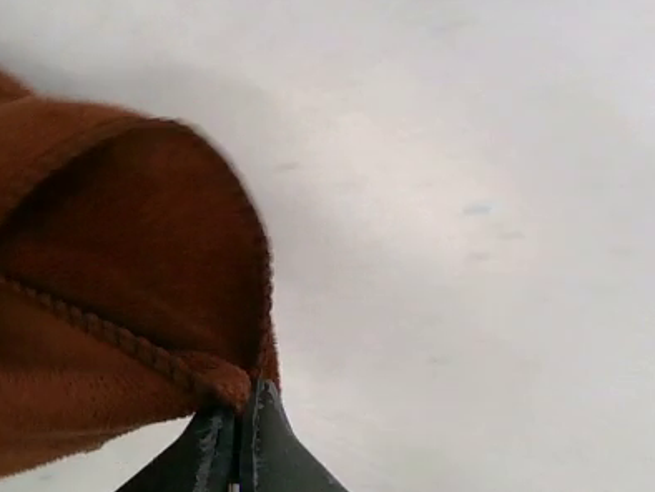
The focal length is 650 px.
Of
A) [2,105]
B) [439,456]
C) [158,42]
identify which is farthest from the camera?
[439,456]

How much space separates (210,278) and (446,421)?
0.435ft

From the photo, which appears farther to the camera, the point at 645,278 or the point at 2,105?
the point at 645,278

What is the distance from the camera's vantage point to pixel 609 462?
0.29 metres

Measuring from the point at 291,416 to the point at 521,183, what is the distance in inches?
4.95

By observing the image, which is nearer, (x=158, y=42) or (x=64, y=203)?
(x=64, y=203)

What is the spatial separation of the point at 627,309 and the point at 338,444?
0.13 metres

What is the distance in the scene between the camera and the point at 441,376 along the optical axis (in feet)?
0.86

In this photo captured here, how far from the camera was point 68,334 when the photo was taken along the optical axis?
16.5 cm

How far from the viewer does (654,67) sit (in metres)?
0.25

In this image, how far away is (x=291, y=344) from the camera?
24.6 cm

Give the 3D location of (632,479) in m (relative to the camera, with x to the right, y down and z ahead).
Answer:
(0.136, 0.105, 0.292)

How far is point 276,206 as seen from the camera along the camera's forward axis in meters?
0.23

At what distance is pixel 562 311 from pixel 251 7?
16.8cm

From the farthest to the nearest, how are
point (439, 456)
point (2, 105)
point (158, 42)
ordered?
1. point (439, 456)
2. point (158, 42)
3. point (2, 105)

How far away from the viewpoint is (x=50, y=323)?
0.17 meters

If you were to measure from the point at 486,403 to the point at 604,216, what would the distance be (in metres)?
0.09

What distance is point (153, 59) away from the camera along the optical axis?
216 millimetres

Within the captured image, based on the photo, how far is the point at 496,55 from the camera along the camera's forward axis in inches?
9.47

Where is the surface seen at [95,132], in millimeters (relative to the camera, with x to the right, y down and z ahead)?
(-64, -31, 175)

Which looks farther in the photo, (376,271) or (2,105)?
(376,271)

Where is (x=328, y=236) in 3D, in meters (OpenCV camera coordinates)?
(0.000, -0.003, 0.241)

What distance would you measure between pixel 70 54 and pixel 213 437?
0.16m
